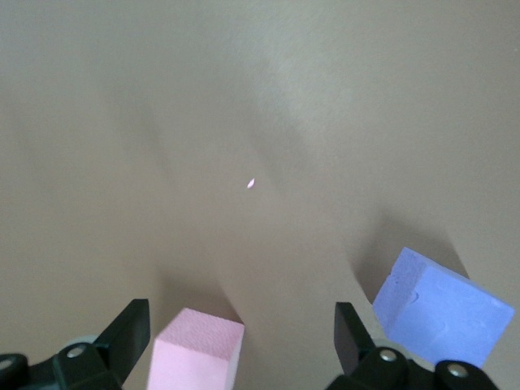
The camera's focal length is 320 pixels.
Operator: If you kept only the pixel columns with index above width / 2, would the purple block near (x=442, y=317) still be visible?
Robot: Yes.
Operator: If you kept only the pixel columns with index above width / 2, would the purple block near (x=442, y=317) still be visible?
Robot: Yes.
